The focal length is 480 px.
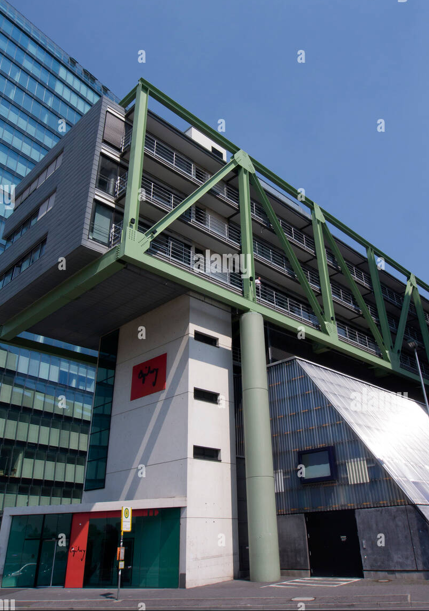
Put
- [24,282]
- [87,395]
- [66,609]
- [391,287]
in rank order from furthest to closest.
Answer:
[87,395] → [391,287] → [24,282] → [66,609]

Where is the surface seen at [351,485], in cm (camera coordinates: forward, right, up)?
(2231, 623, -822)

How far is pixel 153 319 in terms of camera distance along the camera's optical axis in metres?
27.9

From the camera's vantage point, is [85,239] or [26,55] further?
[26,55]

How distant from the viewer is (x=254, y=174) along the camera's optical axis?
1214 inches

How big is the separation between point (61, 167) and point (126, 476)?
18.0 metres

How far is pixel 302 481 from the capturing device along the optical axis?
24.2 metres

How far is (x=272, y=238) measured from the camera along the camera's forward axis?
34635 mm

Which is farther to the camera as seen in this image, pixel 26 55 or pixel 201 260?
pixel 26 55

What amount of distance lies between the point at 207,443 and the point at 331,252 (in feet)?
74.2

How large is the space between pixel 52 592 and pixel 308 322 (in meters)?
20.5

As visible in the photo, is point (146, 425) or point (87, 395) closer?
point (146, 425)

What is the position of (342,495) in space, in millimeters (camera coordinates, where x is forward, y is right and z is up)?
(22472, 5860, -8707)

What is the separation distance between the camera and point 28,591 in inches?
840

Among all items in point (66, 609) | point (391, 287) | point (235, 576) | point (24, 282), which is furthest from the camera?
point (391, 287)

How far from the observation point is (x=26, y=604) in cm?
1611

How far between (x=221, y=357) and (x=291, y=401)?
14.6 ft

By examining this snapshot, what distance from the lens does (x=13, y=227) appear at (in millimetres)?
32496

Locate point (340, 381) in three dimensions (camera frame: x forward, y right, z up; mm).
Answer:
(28508, 7398, -4463)

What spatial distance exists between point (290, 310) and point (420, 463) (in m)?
13.0

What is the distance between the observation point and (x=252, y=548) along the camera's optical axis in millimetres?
21652

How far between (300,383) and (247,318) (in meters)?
4.53

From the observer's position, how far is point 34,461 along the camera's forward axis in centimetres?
4968
